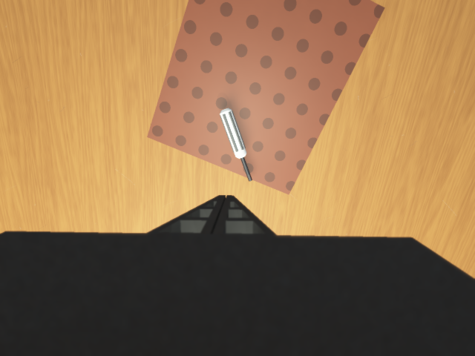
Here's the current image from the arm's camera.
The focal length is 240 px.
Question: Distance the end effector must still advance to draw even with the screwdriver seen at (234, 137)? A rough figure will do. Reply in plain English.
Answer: Approximately 164 millimetres.

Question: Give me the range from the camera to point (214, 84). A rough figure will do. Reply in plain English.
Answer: 310 millimetres or so.

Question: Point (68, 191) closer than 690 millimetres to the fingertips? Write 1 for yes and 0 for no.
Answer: 1

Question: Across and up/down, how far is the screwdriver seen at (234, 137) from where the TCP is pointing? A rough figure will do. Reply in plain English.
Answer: It needs 1 millimetre to the right and 32 millimetres up.

